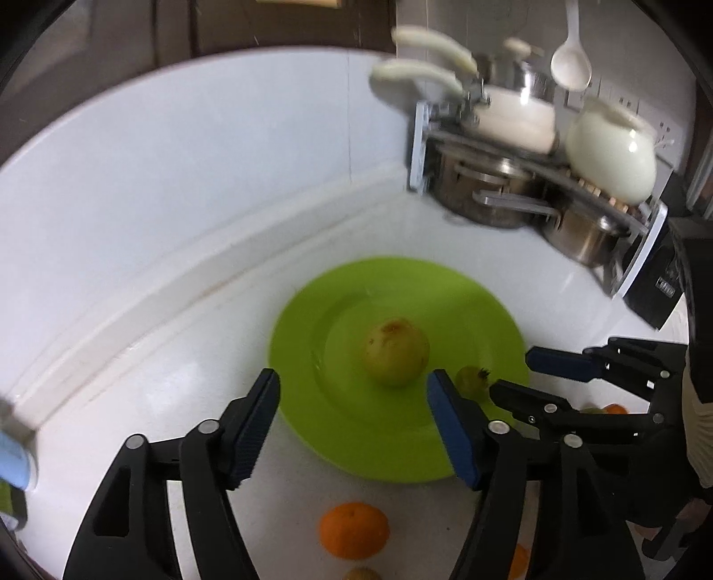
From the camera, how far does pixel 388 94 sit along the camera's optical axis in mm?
322

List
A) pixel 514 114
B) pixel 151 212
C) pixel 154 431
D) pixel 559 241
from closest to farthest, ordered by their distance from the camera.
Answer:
pixel 154 431 < pixel 151 212 < pixel 514 114 < pixel 559 241

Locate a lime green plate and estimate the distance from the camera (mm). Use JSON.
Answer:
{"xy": [468, 308], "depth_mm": 252}

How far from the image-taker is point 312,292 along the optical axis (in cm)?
25.8

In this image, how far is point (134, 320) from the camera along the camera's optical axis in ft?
0.73

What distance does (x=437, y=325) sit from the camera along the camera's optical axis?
0.808ft

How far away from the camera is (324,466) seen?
16.7cm

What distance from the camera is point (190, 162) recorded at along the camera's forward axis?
20.6 cm

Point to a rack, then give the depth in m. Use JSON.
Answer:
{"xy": [530, 157], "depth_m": 0.280}

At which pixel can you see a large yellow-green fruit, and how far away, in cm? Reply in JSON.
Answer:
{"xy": [395, 351], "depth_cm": 17.8}

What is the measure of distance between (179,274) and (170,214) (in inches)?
2.54

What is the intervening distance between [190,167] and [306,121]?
14.6 cm

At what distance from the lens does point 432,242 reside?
351 mm

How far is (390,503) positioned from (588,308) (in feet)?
1.10

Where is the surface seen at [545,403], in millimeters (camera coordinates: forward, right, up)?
(109, 99, -52)

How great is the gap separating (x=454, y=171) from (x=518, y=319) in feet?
0.77

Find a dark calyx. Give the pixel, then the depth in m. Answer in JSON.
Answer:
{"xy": [483, 373], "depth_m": 0.181}

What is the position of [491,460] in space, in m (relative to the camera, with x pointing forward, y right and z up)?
(0.063, 0.040, -0.046)

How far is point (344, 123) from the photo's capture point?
0.31 m

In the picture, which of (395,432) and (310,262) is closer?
(395,432)

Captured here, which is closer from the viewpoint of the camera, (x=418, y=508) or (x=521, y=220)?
(x=418, y=508)

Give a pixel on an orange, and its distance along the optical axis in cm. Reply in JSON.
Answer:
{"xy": [354, 530], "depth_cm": 11.0}
